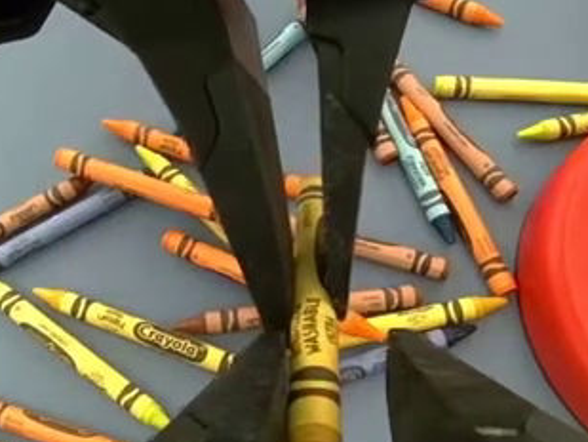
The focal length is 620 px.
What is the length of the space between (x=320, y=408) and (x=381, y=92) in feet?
0.17

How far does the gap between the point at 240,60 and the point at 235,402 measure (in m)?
0.06

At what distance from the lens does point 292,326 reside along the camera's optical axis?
0.365 feet

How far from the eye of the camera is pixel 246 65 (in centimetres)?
11.2

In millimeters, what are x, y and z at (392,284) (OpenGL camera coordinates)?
(38, -25, -236)

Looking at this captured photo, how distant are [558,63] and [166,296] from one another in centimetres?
19.4

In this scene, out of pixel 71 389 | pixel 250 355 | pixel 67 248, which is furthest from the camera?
pixel 67 248

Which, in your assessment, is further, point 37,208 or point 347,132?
point 37,208

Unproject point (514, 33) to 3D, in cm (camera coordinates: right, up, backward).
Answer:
(9.8, 8.3, -28.3)

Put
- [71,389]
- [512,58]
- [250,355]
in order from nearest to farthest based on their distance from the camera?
1. [250,355]
2. [71,389]
3. [512,58]

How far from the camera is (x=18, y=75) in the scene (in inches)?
11.03

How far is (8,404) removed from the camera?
216 mm

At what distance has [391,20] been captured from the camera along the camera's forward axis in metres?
0.10

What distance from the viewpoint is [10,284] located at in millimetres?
238

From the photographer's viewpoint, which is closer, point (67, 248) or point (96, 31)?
point (67, 248)

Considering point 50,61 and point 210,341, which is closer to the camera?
point 210,341

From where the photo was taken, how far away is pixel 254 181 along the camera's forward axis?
0.356ft

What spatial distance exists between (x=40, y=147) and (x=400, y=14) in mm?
205

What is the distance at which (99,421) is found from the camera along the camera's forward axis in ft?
0.71

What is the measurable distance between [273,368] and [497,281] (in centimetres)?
16.2

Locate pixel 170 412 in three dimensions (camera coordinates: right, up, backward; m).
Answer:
(-0.045, -0.069, -0.217)

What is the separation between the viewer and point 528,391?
219 mm

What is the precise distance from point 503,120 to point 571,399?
0.12 m
